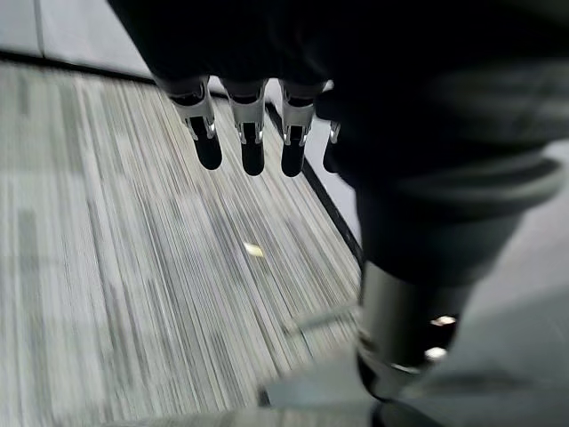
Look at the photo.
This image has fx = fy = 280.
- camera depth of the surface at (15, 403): 37.7 centimeters
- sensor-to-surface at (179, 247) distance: 62.4 centimeters
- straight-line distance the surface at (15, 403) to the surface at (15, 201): 34.9 centimeters
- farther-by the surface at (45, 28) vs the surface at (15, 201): 15.5 centimeters
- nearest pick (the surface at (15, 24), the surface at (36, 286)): the surface at (36, 286)
